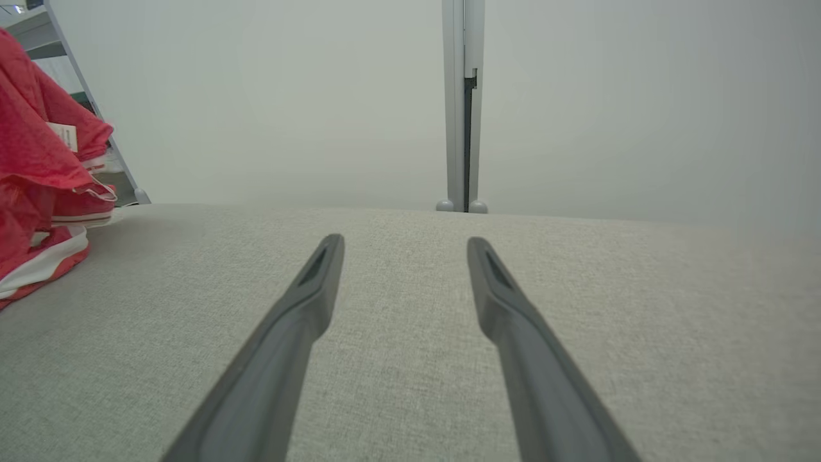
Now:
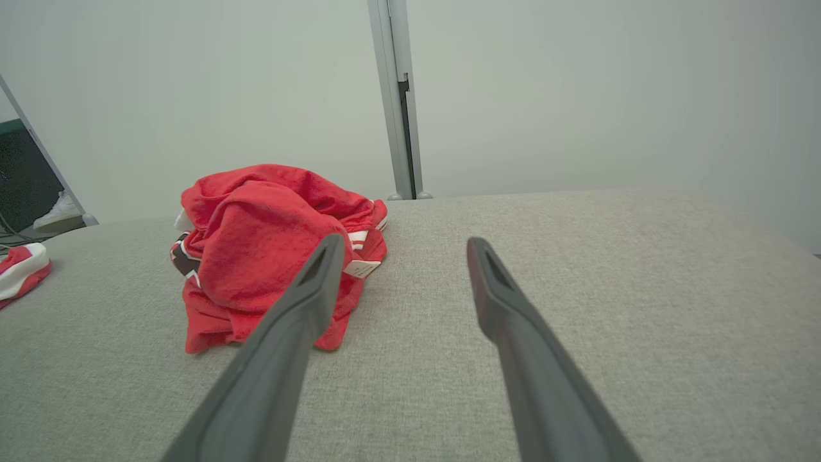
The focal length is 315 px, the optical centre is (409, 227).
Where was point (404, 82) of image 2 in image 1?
[471, 78]
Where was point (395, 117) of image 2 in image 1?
[456, 117]
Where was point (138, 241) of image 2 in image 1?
[178, 232]
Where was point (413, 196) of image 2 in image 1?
[465, 205]
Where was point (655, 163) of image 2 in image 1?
[760, 195]
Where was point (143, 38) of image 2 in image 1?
[205, 19]
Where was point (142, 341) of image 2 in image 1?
[163, 363]
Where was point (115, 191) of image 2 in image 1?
[167, 171]
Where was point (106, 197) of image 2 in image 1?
[159, 176]
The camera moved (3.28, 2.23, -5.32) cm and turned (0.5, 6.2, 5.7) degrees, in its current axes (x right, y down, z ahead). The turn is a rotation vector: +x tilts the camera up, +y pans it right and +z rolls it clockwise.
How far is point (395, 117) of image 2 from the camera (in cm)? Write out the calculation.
Same point in image 1: (456, 117)
Lens distortion: small
With the camera's turn undone = (456, 117) rotated by (-0.5, -6.2, -5.7) degrees = (411, 119)
Shift in x = 411 - 395 = 16 px
Pixels from centre = 411 - 409 = 2 px
Depth = (focal length * move right - pixels from centre * move ahead) / shift = (315 * 3.28 - 2 * (-5.32)) / 16 = (1033.2 - (-10.64)) / 16 = 1043.84 / 16 = 65.2 cm
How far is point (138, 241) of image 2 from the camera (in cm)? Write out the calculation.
Same point in image 1: (178, 232)
Lens distortion: small
With the camera's turn undone = (178, 232) rotated by (-0.5, -6.2, -5.7) degrees = (123, 262)
Shift in y = 262 - 241 = 21 px
Pixels from centre = 262 - 227 = 35 px
Depth = (focal length * move down - pixels from centre * move ahead) / shift = (315 * 2.23 - 35 * (-5.32)) / 21 = (702.45 - (-186.2)) / 21 = 888.65 / 21 = 42.3 cm
